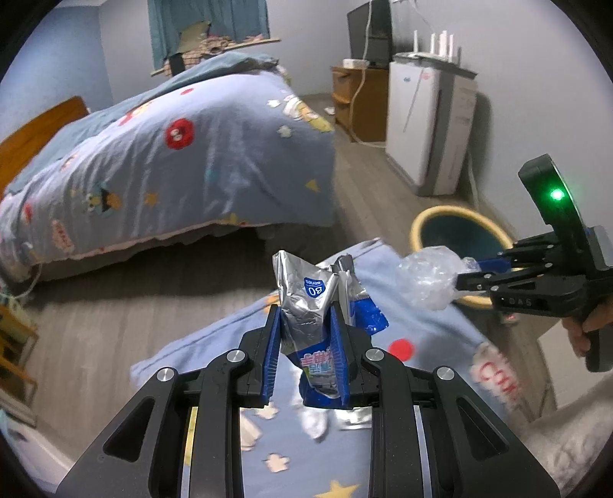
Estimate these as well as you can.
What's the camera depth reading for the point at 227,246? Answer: about 811 millimetres
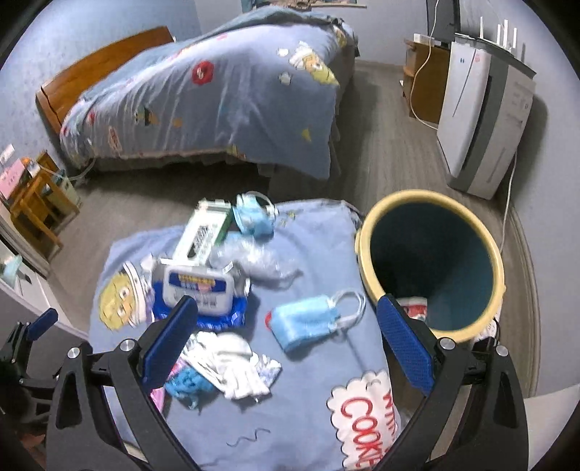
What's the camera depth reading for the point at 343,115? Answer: about 1091 millimetres
